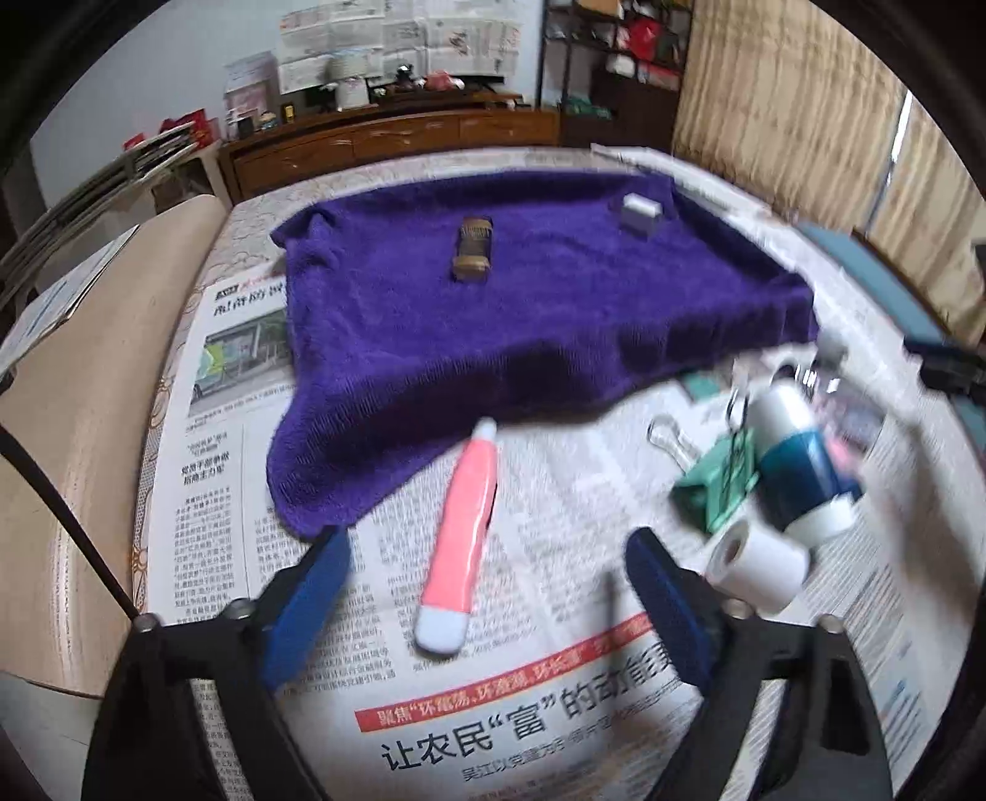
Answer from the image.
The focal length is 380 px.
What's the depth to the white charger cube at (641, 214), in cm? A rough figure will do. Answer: 25 cm
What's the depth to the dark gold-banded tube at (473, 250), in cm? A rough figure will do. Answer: 22 cm
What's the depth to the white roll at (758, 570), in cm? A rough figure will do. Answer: 10 cm
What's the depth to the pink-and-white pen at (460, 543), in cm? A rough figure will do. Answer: 12 cm
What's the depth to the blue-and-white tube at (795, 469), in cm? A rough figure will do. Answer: 12 cm
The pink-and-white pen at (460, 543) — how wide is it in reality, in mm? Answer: 16 mm
